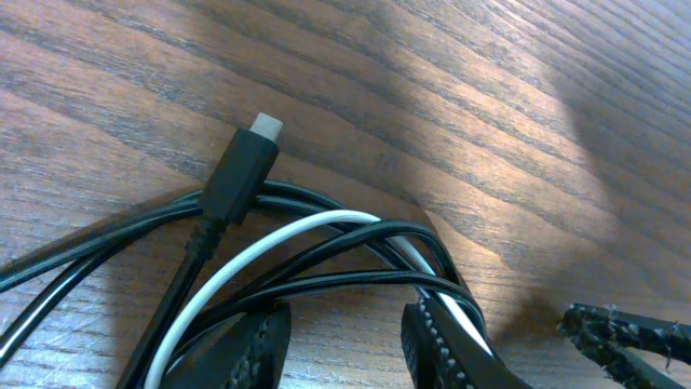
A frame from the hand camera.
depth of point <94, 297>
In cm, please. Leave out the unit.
8.8

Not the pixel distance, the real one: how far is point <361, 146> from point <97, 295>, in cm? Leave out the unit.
8.3

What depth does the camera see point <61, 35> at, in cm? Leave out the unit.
8.6

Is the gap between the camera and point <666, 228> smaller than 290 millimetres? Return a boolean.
True

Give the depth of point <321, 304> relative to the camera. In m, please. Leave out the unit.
0.107

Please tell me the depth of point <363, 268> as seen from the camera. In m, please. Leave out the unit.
0.112

